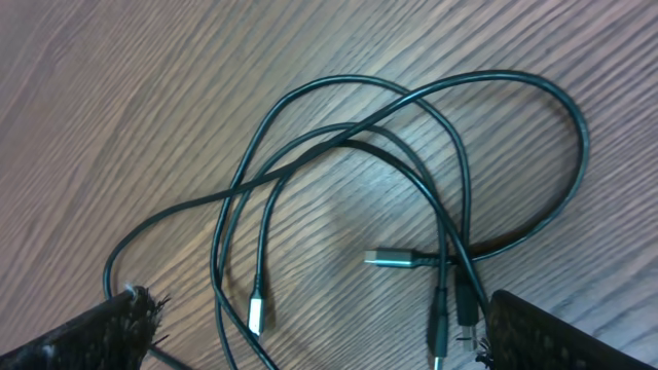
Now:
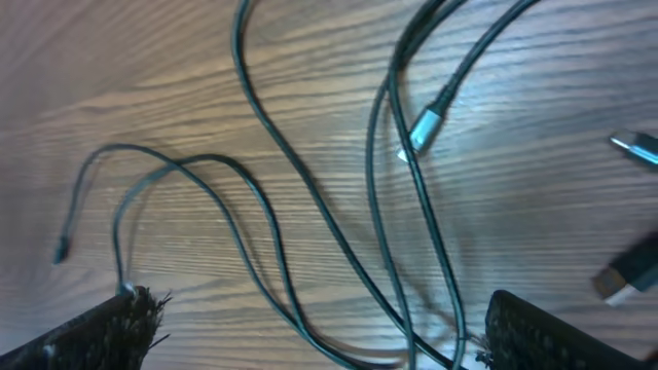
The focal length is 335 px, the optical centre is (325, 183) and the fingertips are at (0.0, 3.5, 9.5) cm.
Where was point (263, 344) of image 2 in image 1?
out of view
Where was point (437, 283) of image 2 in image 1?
out of view
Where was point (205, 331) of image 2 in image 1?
out of view
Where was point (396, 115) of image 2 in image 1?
[233, 315]
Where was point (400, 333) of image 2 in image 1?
out of view
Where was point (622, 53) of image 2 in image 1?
[337, 207]
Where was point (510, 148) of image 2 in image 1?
[321, 292]
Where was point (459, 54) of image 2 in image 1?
[254, 249]
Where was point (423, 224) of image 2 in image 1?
out of view
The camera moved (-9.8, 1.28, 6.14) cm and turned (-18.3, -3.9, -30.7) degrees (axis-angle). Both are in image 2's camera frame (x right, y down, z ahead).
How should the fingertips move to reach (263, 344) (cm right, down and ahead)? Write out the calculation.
Same point in image 1: out of view, so can't triangulate
Depth: about 25.3 cm
Right of the camera = (x - centre x) * depth / focal length = (263 - 325) * 25.3 / 335 = -4.7 cm
Down from the camera = (y - centre y) * depth / focal length = (344 - 183) * 25.3 / 335 = 12.2 cm
Offset = (right, down, depth) - fingertips = (-4.7, 12.2, 25.3) - (0.0, 3.5, 9.5) = (-4.7, 8.7, 15.8) cm
Between the fingers? no
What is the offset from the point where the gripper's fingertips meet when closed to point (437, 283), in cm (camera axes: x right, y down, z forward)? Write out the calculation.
Same point in image 1: out of view, so can't triangulate
Depth: about 19.1 cm
Right of the camera = (x - centre x) * depth / focal length = (437 - 325) * 19.1 / 335 = 6.4 cm
Down from the camera = (y - centre y) * depth / focal length = (283 - 183) * 19.1 / 335 = 5.7 cm
Offset = (right, down, depth) - fingertips = (6.4, 5.7, 19.1) - (0.0, 3.5, 9.5) = (6.4, 2.2, 9.6) cm
Between the fingers? no
